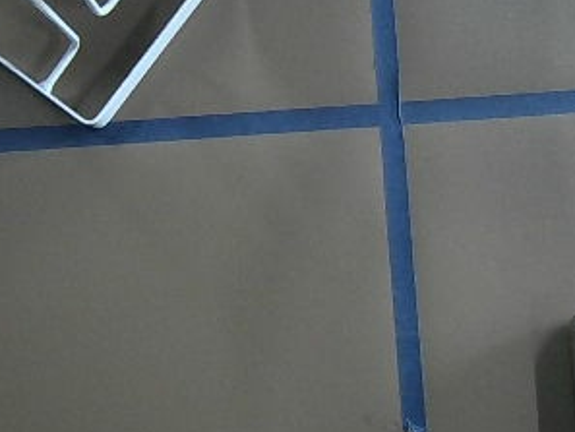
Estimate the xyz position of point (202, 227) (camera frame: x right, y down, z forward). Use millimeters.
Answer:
(-35, 5, 380)

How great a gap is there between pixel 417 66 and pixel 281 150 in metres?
0.07

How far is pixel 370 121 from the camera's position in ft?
1.24

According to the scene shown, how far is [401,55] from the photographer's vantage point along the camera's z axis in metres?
0.38

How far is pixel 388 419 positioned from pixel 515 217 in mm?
100

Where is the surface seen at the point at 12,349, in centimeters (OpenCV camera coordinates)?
(-11.3, 5.5, 38.1)

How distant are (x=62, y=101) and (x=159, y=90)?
0.133 ft

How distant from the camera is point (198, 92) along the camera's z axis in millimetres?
382

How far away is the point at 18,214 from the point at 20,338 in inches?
2.02

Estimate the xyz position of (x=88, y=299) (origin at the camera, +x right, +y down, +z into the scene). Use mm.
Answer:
(-82, 34, 381)

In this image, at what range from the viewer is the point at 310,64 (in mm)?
381

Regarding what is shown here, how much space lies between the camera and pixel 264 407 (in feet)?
1.24

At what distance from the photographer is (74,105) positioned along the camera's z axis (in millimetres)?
383

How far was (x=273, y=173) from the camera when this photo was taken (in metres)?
0.38

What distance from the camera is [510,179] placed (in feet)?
1.24

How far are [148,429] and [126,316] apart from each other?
0.05m

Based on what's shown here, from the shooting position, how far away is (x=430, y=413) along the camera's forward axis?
375mm

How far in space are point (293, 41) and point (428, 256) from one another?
108 mm
